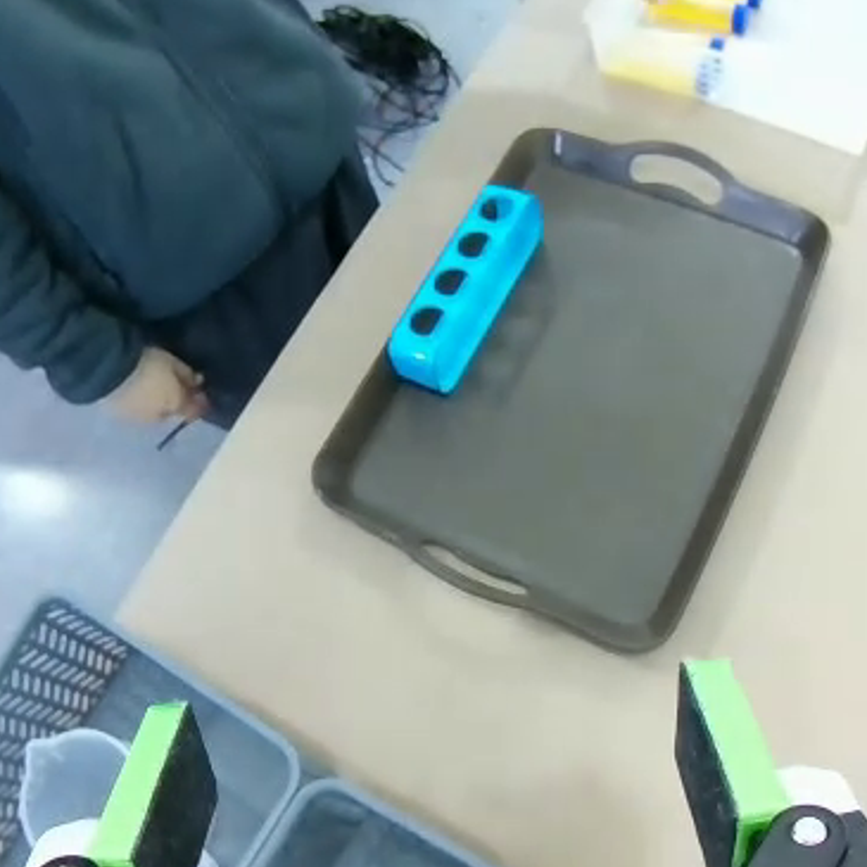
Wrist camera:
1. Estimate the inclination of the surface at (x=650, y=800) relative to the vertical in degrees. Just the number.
90
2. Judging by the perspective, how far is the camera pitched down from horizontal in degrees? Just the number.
63
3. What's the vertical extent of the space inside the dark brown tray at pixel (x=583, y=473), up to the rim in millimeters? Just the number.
24
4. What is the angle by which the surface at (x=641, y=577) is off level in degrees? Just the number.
0
